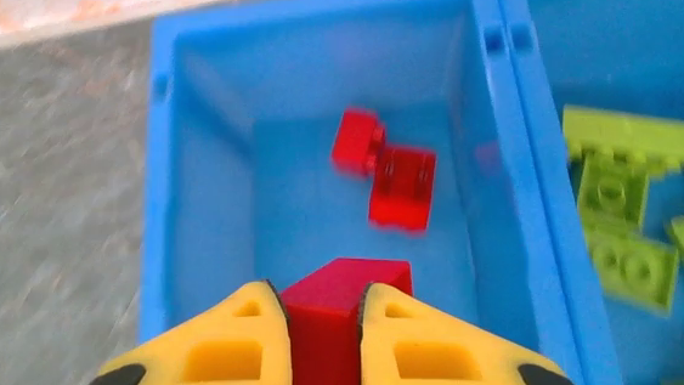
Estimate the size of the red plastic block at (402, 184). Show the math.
Real span ≈ 4.4 cm
Edge pixels: (397, 225), (407, 148)
Apparent span = √((407 − 397)² + (225 − 148)²) = 78 px
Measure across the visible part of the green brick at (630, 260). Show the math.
Real span ≈ 3.2 cm
Edge pixels: (624, 299), (634, 238)
Apparent span = √((634 − 624)² + (299 − 238)²) = 62 px
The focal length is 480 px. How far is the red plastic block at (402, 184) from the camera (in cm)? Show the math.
Depth = focal length × real span / apparent span = 480 × 4.4 / 78 = 27.1 cm
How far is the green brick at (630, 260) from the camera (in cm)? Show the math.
Depth = focal length × real span / apparent span = 480 × 3.2 / 62 = 24.8 cm
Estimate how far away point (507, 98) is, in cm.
18.1
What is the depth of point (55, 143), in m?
0.333
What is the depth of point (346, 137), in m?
0.268
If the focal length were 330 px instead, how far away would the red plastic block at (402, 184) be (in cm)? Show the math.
Depth = focal length × real span / apparent span = 330 × 4.4 / 78 = 18.6 cm
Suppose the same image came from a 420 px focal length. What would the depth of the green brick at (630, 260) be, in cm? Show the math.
Depth = focal length × real span / apparent span = 420 × 3.2 / 62 = 21.7 cm
